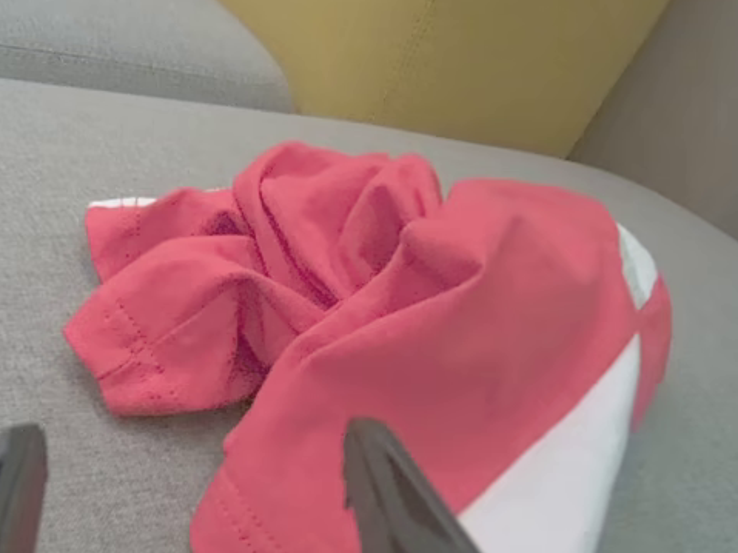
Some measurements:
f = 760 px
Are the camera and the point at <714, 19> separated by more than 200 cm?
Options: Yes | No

No

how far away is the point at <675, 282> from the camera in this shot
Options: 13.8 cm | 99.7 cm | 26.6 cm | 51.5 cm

51.5 cm

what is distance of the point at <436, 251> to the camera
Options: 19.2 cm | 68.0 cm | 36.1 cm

19.2 cm

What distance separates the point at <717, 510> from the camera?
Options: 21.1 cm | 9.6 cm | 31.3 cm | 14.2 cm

31.3 cm

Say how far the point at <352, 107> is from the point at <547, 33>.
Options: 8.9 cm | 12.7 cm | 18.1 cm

18.1 cm

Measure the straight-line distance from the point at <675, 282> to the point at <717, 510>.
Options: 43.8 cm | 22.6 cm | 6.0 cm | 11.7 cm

22.6 cm

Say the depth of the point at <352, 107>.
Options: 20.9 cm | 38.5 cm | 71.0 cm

71.0 cm

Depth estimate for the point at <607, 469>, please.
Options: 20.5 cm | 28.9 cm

20.5 cm

